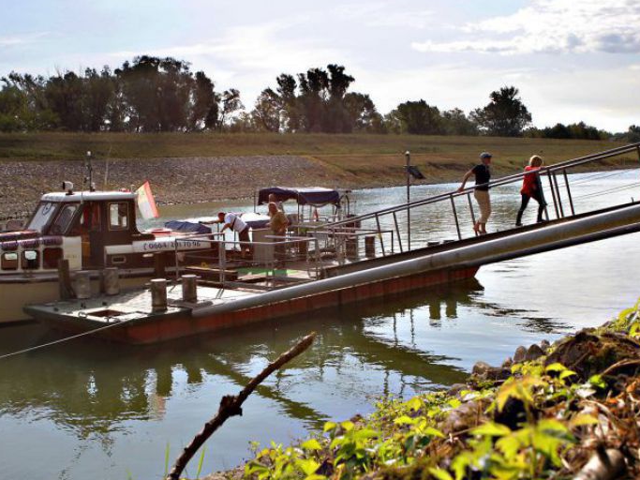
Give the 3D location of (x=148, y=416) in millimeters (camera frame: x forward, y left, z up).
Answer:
(12968, 2674, -2753)

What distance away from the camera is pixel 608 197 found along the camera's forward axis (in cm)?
5837

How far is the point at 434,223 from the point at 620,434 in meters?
37.3

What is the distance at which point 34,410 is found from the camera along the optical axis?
13.4 m

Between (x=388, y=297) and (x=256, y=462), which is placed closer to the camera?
(x=256, y=462)

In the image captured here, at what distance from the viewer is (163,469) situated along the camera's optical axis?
10493 mm

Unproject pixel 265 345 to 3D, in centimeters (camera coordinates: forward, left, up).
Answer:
(1757, 115, -222)

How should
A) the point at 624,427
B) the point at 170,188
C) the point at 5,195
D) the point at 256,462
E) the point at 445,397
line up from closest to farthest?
the point at 624,427
the point at 256,462
the point at 445,397
the point at 5,195
the point at 170,188

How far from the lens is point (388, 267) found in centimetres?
1377

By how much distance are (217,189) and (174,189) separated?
4278 millimetres

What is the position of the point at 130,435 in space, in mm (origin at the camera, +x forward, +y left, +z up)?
(12036, 2741, -2828)

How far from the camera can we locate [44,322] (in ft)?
58.1

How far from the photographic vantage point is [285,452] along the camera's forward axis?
723 cm

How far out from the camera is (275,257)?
21.6 metres

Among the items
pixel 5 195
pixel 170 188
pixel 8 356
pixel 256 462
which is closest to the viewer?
pixel 256 462

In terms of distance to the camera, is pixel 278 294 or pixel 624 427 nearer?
pixel 624 427

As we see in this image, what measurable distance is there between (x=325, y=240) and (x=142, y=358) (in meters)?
8.68

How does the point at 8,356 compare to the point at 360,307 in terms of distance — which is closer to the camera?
the point at 8,356

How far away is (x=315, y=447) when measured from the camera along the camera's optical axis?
507cm

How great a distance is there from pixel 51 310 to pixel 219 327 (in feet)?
11.6

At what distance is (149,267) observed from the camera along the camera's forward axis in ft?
65.4

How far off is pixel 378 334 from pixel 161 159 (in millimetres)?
62405

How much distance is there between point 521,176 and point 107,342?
8956mm
